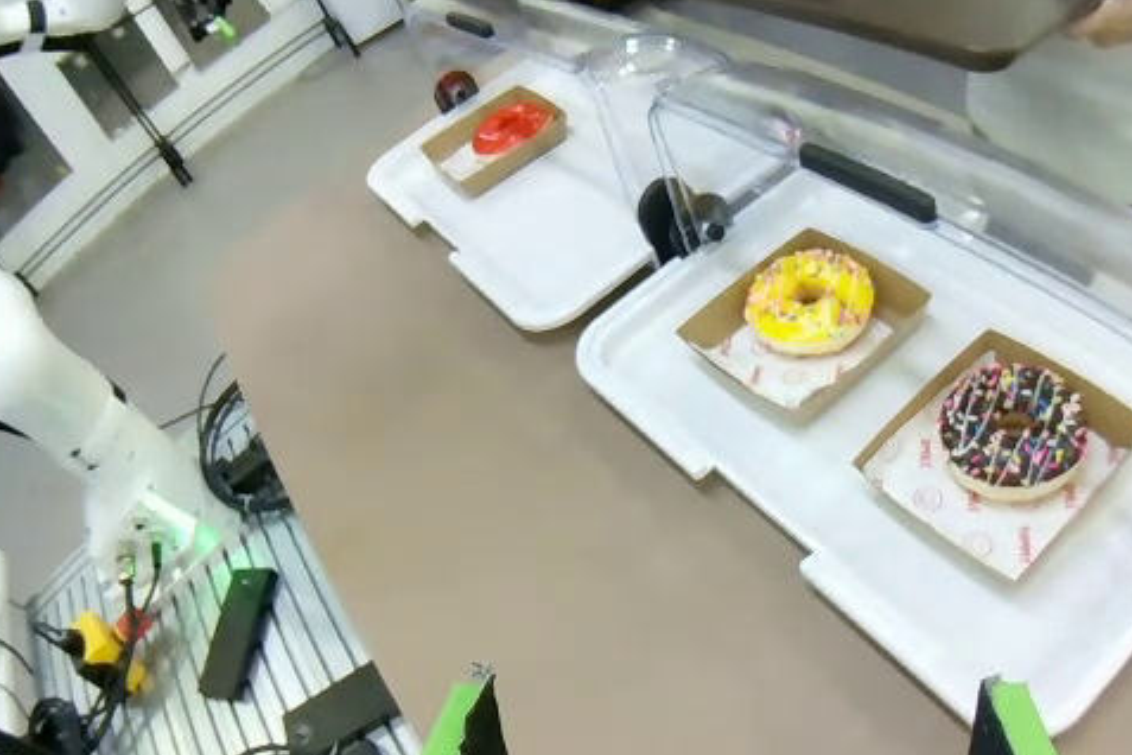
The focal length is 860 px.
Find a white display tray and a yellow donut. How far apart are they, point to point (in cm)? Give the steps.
White display tray: pixel (1059, 632), depth ≈ 44.7 cm
Yellow donut: pixel (812, 300), depth ≈ 62.3 cm
Gap in the image plane ≈ 24.3 cm
Depth gap = 62.3 - 44.7 = 17.6 cm
Straight-line distance = √(gap in the image plane² + depth gap²) = √(24.3² + 17.6²) = 30.0 cm
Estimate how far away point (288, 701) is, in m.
0.756
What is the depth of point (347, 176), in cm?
100.6
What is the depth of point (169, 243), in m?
3.064
